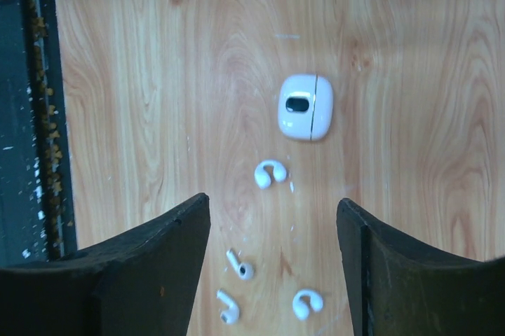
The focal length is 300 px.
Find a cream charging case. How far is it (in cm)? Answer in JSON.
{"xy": [305, 108], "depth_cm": 24.2}
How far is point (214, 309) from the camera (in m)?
0.286
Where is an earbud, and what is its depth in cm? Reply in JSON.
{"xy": [301, 308], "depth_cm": 26.9}
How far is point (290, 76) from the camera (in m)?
0.264
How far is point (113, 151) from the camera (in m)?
0.281
